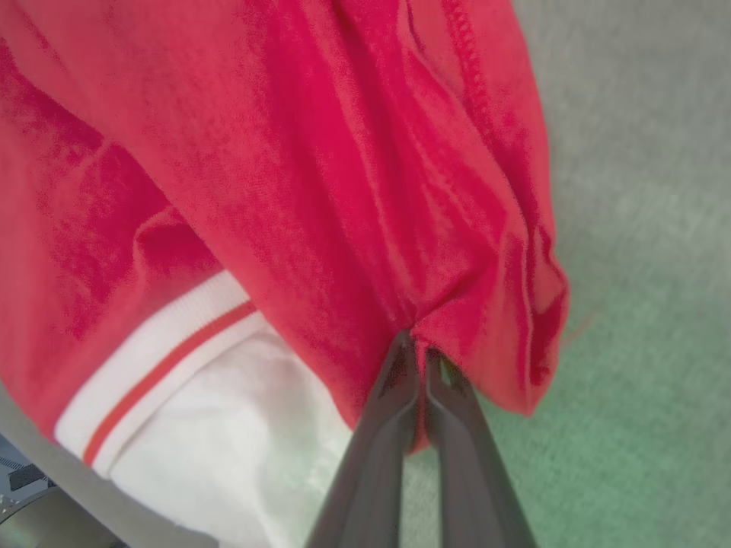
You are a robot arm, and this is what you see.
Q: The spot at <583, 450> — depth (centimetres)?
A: The camera is 10.1 centimetres from the spot at <583, 450>.
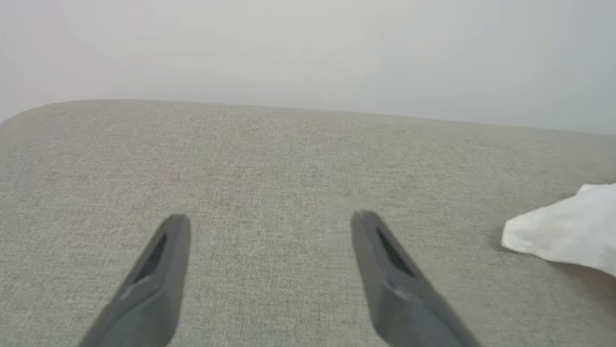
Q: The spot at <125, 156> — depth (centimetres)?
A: The camera is 33.2 centimetres from the spot at <125, 156>.
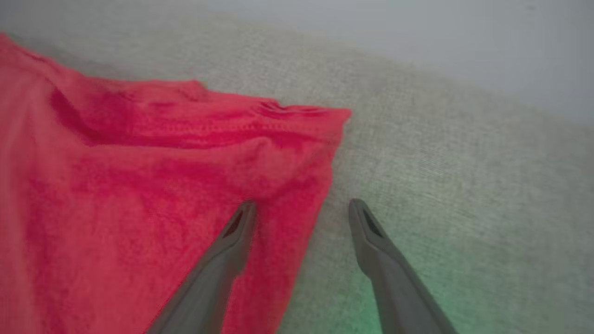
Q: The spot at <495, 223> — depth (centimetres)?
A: The camera is 11.9 centimetres from the spot at <495, 223>.
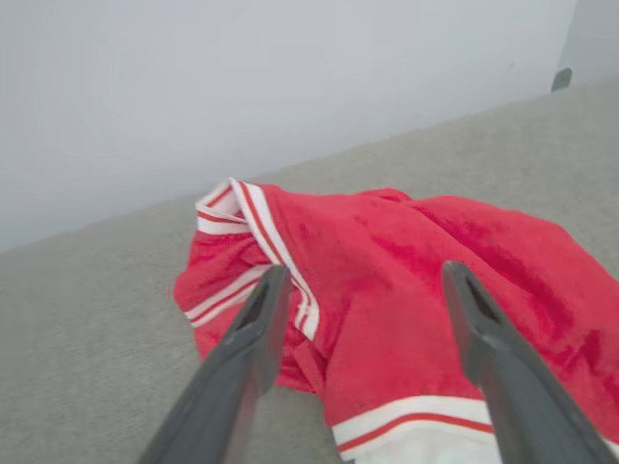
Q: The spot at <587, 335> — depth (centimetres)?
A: The camera is 16.5 centimetres from the spot at <587, 335>.
